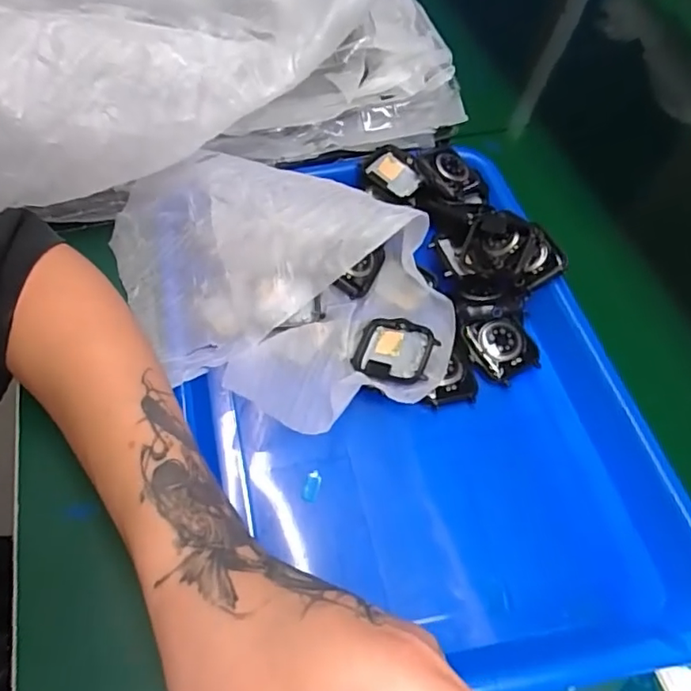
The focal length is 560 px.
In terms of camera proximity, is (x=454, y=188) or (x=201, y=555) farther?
(x=454, y=188)

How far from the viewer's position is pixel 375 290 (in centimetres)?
37.5

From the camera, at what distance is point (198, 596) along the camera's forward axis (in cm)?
17.7

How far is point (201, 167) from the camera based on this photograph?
34.8 cm

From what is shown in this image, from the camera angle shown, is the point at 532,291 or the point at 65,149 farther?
the point at 532,291

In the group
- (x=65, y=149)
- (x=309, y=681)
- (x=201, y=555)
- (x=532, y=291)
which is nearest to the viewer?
(x=309, y=681)

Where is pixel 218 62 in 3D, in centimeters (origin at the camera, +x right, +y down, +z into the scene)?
(-7.8, -17.3, 32.5)

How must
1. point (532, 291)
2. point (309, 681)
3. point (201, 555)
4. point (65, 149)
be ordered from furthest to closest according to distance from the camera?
1. point (532, 291)
2. point (65, 149)
3. point (201, 555)
4. point (309, 681)

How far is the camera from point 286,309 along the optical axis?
32.7 centimetres

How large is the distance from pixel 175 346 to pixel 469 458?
0.187m

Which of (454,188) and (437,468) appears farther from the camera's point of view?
(454,188)

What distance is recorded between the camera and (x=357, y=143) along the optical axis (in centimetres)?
40.6

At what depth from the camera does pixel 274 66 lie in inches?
12.63

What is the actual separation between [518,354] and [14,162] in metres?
0.327

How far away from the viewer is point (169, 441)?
0.721ft

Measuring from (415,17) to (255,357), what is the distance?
31.4 cm

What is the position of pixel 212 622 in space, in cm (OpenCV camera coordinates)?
(-4.1, 8.3, 17.2)

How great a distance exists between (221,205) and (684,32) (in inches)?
25.91

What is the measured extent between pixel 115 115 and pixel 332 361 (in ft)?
0.654

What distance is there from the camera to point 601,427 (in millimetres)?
351

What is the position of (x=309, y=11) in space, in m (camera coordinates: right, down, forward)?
(-0.023, -0.202, 0.327)

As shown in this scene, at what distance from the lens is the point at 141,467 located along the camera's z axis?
0.209 metres

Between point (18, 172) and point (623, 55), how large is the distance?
82.4 cm
